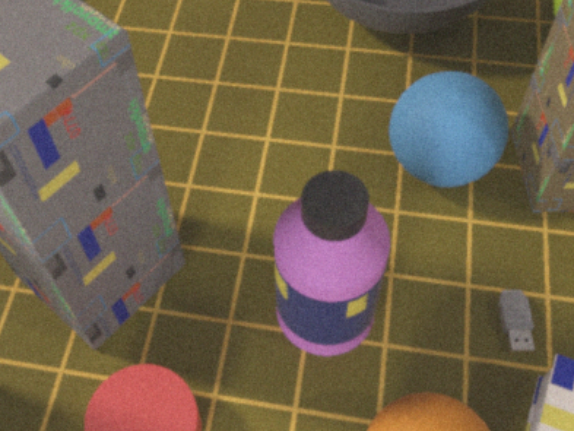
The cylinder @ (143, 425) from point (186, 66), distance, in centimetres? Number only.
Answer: 26.4
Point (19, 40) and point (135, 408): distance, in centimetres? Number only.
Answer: 19.4
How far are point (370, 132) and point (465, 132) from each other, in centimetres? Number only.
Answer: 8.9
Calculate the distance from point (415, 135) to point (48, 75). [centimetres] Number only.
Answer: 22.8
